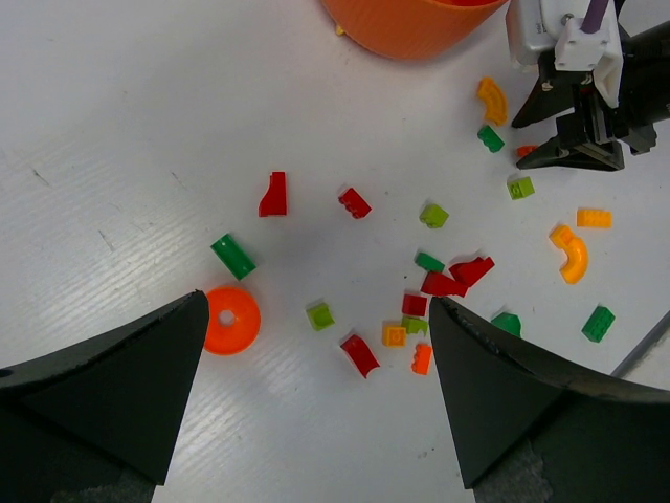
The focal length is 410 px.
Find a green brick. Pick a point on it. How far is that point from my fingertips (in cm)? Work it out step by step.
Where the fingertips would meet: at (317, 302), depth ≈ 14.9 cm
Green brick: at (601, 320), depth ≈ 39.0 cm
Ahead = object depth - fingertip depth = 39.0 - 14.9 = 24.1 cm
Right of the fingertips ≈ 26.4 cm
Down from the fingertips ≈ 4.6 cm
Straight-line distance = √(ahead² + right² + down²) = √(24.1² + 26.4² + 4.6²) = 36.0 cm
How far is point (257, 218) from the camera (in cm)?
31.0
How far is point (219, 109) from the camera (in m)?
0.303
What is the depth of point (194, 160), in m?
0.297
